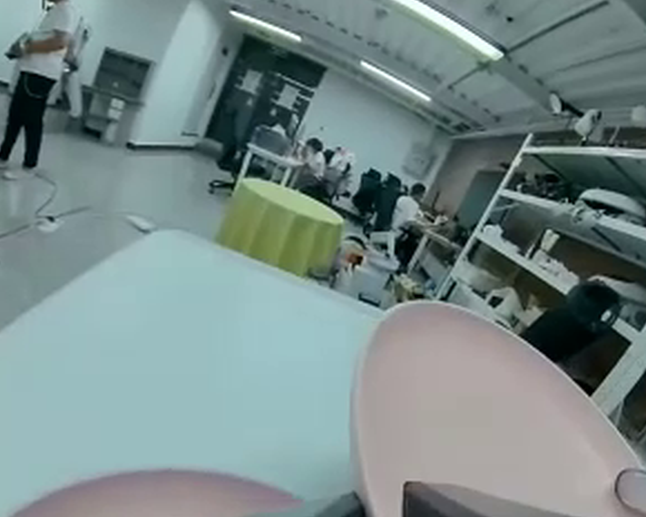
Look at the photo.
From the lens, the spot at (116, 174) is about 3.62 metres away.
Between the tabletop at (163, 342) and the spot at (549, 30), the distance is 3.48 metres.
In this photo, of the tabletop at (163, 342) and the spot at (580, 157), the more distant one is the spot at (580, 157).
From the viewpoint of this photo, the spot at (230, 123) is 4.64 metres away.
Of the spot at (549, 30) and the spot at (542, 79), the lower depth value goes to the spot at (549, 30).
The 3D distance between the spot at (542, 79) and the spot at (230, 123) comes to 3.91 metres.
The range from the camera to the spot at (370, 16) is 4.12 metres.
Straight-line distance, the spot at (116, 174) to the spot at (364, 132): 3.99 metres.
